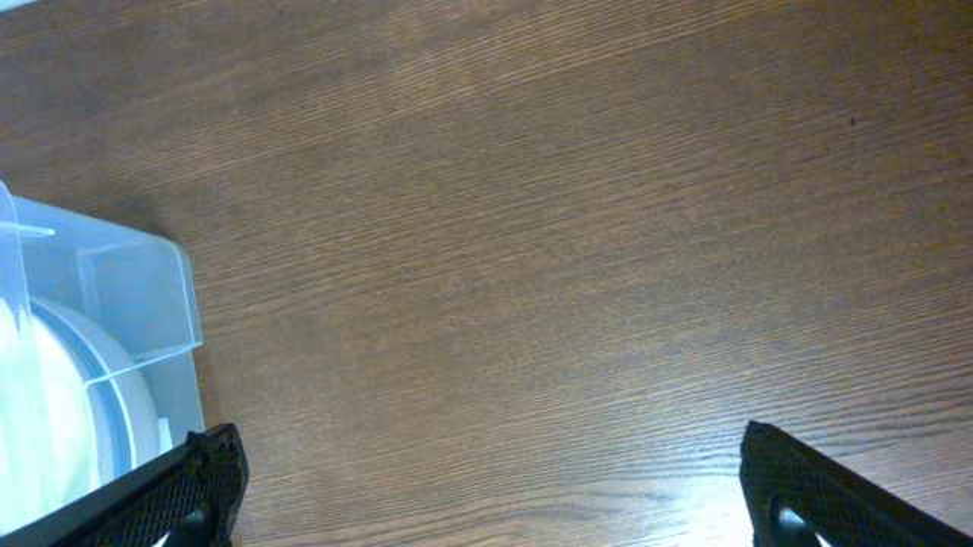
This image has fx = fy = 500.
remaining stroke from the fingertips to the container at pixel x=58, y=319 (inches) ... 6.5
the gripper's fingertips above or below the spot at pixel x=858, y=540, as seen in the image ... above
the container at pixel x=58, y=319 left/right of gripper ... left
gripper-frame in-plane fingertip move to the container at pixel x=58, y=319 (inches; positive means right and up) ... [-9.5, -2.7]
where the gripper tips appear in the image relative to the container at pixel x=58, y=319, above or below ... below
